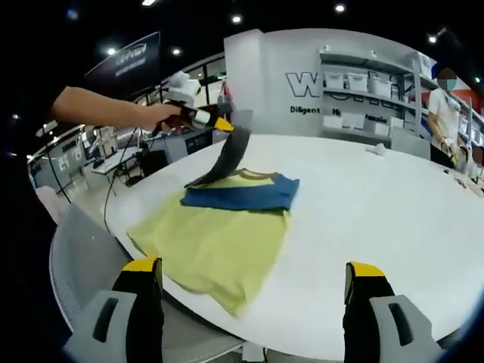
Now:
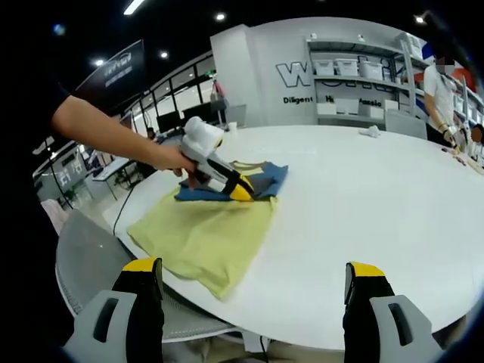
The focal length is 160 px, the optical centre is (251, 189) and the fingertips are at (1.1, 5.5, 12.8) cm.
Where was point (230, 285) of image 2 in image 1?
[246, 302]
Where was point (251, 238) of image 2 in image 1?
[265, 253]
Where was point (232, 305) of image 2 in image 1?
[247, 322]
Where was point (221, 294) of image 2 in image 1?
[237, 312]
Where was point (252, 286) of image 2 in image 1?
[267, 302]
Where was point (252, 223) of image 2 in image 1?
[265, 237]
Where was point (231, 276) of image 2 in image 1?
[246, 293]
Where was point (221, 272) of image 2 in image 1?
[236, 288]
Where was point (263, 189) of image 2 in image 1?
[275, 201]
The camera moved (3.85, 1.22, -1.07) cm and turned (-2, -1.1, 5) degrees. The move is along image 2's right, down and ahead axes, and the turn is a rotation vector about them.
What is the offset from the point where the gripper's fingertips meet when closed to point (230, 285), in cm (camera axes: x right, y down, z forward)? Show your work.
In image 1: (246, 302)
Lens distortion: too large to triangulate
Depth by eye ≈ 19.2 cm
Right of the camera ≈ -2.9 cm
Down from the camera ≈ 13.3 cm
From the fingertips = (right, down, depth) - fingertips = (-2.9, 13.3, 19.2) - (1.1, 5.5, 12.8) = (-4.0, 7.8, 6.4) cm
Between the fingers? no
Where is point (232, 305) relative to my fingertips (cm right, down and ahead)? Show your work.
In image 1: (247, 322)
Lens distortion: too large to triangulate
Depth by eye ≈ 17.1 cm
Right of the camera ≈ -2.5 cm
Down from the camera ≈ 15.5 cm
From the fingertips = (right, down, depth) - fingertips = (-2.5, 15.5, 17.1) - (1.1, 5.5, 12.8) = (-3.6, 10.0, 4.3) cm
Between the fingers? no
